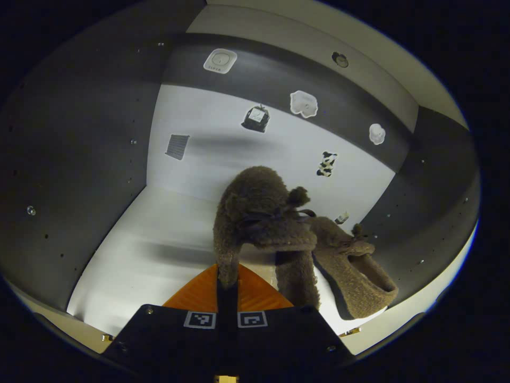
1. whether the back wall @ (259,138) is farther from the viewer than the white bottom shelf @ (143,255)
yes
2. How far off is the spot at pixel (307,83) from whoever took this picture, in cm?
18.6 cm
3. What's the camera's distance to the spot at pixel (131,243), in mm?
149 mm
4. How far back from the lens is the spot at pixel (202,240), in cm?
20.4 cm
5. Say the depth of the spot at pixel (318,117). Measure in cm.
22.0 cm
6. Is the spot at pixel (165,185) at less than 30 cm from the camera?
yes
